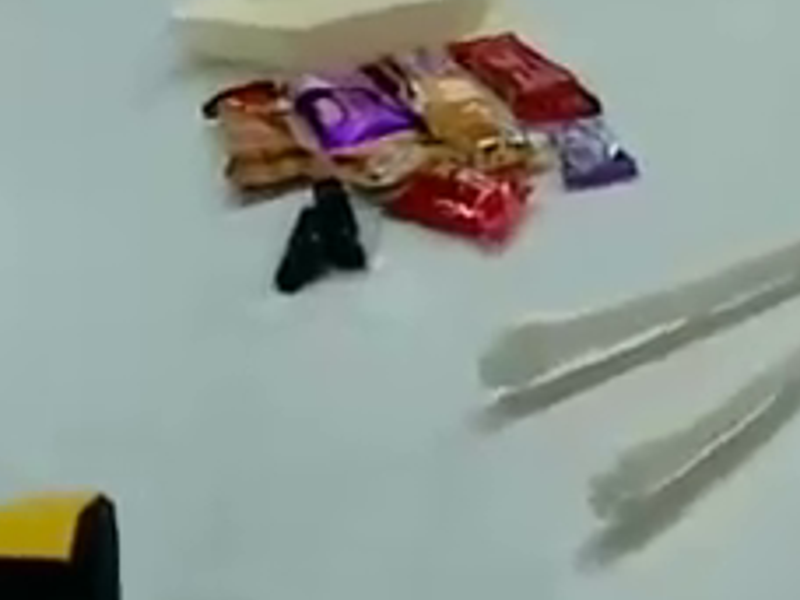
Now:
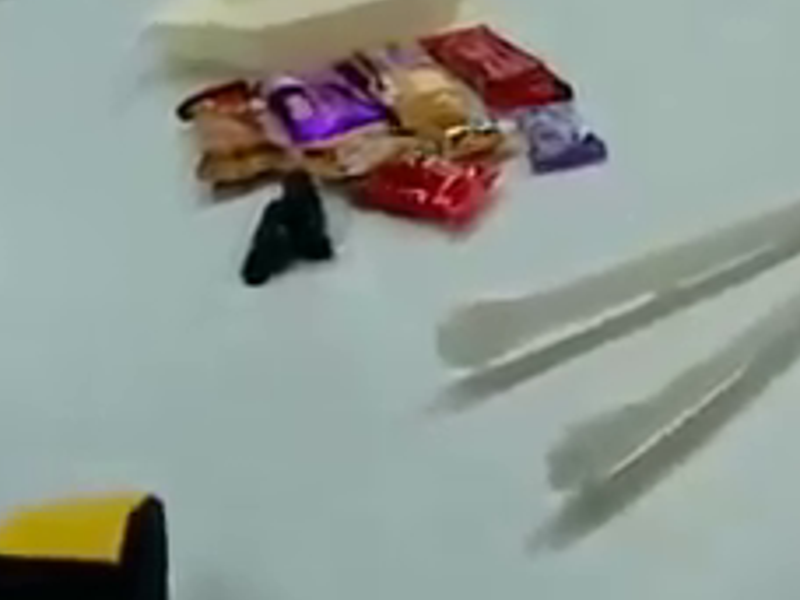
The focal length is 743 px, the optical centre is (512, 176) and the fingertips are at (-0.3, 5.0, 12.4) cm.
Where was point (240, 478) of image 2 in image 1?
[259, 495]
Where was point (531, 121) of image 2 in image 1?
[562, 136]
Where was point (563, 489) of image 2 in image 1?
[600, 513]
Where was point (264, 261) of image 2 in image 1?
[297, 269]
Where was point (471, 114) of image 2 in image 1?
[502, 125]
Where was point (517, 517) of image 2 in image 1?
[552, 541]
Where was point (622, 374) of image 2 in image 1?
[657, 398]
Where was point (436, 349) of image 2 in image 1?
[477, 369]
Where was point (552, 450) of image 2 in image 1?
[593, 475]
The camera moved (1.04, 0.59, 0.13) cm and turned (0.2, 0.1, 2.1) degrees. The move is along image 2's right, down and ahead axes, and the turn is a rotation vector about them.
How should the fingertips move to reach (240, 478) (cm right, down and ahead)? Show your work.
In image 1: (259, 495)
Lens distortion: too large to triangulate
Depth by eye ~ 14.5 cm
Right of the camera ~ -6.0 cm
Down from the camera ~ 6.6 cm
Offset = (right, down, depth) - fingertips = (-6.0, 6.6, 14.5) - (-0.3, 5.0, 12.4) = (-5.7, 1.6, 2.1) cm
Between the fingers? no
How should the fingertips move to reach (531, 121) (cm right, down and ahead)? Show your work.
In image 1: (562, 136)
Lens distortion: small
Without the rotation = (562, 136) rotated by (-0.2, -0.1, -2.1) degrees = (559, 137)
Disparity in x = 559 - 531 = 28 px
Pixels from centre = 559 - 512 = 47 px
Depth = (focal length * move right - pixels from centre * move ahead) / disparity = (743 * 1.04 - 47 * 0.13) / 28 = (772.72 - 6.11) / 28 = 766.61 / 28 = 27.4 cm
Right of the camera = (x - centre x) * depth / focal length = (531 - 512) * 27.4 / 743 = 0.7 cm
Down from the camera = (y - centre y) * depth / focal length = (121 - 176) * 27.4 / 743 = -2.0 cm
Offset = (right, down, depth) - fingertips = (0.7, -2.0, 27.4) - (-0.3, 5.0, 12.4) = (1.0, -7.0, 15.0) cm
Between the fingers? no
